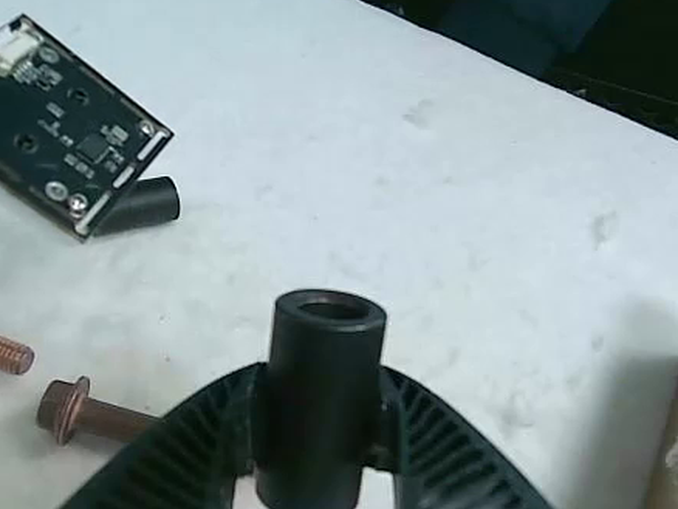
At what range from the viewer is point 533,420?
0.814ft

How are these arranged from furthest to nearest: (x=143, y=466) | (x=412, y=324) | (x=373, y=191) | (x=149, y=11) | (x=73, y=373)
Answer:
(x=149, y=11), (x=373, y=191), (x=412, y=324), (x=73, y=373), (x=143, y=466)

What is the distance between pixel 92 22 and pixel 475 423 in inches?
11.24

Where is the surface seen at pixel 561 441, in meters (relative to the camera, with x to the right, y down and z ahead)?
(0.077, 0.065, 0.244)

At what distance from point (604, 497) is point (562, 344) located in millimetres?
64

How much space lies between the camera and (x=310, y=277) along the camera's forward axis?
0.28 m

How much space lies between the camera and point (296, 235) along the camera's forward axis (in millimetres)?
290

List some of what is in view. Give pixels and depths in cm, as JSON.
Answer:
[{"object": "sleeve", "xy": [319, 367], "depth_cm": 11.7}]

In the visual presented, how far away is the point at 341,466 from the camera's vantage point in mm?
121

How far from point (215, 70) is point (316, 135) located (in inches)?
2.68

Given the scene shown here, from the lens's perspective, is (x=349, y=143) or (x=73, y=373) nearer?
(x=73, y=373)

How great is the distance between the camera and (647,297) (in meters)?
0.31

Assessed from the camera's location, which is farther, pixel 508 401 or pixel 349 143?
pixel 349 143

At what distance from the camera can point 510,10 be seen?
0.42 m

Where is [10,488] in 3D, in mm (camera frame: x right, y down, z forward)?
(-92, 65, 196)

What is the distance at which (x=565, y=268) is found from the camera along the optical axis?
12.17 inches

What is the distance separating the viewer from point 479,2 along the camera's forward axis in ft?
1.44

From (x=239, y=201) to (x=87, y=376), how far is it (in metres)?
0.10
